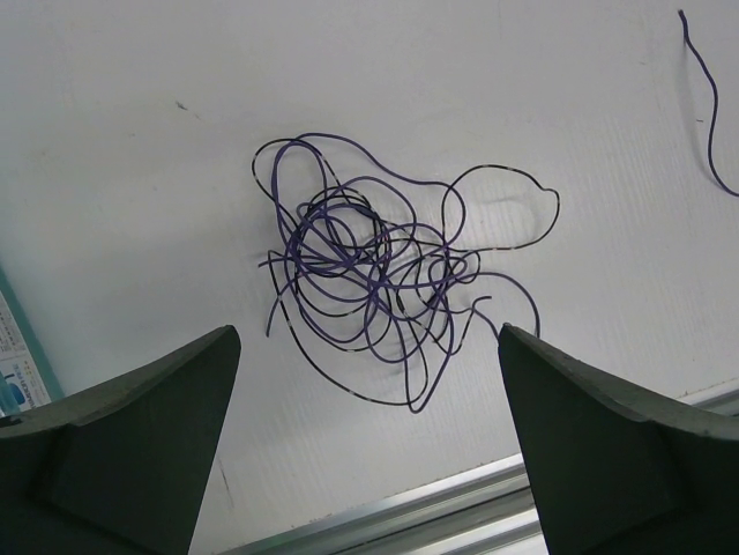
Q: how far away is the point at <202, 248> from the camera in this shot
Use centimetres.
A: The point at <202, 248> sits about 27.8 centimetres away.
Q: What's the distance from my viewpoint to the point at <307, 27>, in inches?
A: 10.7 inches or so.
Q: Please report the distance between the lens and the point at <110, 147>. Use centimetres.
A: Around 27.1 centimetres.
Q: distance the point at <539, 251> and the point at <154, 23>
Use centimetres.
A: Somewhere around 27.8 centimetres.
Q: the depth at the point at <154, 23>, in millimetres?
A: That's 267 millimetres.
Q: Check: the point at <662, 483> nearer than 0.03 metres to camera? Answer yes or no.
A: No.
